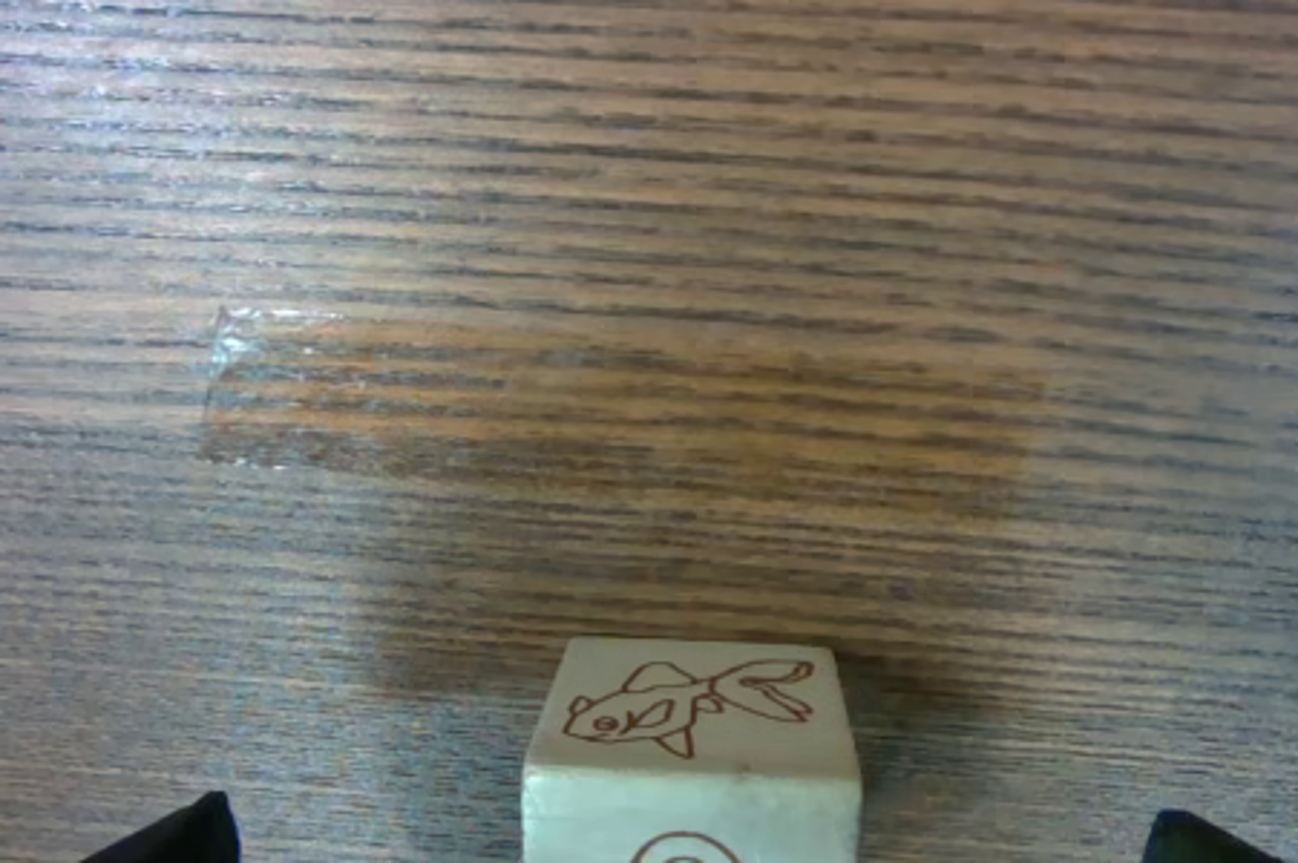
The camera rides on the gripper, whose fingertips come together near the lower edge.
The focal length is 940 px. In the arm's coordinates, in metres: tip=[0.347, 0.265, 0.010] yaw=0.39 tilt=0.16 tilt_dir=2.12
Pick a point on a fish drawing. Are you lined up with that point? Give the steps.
Fish drawing: pixel (660, 700)
Spot straight below the gripper: (685, 854)
Offset right in the picture: about -0.002 m
Offset up in the picture: about 0.015 m
Picture right, in the arm's axes = (cos(yaw), sin(yaw)) = (cos(0.39), sin(0.39)) = (0.925, 0.380)
Picture up, in the arm's axes = (-sin(yaw), cos(yaw)) = (-0.380, 0.925)
Move = offset right * picture right + offset up * picture up = -0.002 * (0.925, 0.380) + 0.015 * (-0.380, 0.925) = (-0.008, 0.013) m
Goal = tip + move = (0.347, 0.265) + (-0.008, 0.013) = (0.339, 0.278) m
Distance to move = sqrt((-0.008)^2 + 0.013^2) = 0.015 m
Lined up (within 0.02 m)? 0.015 < 0.02, so yes
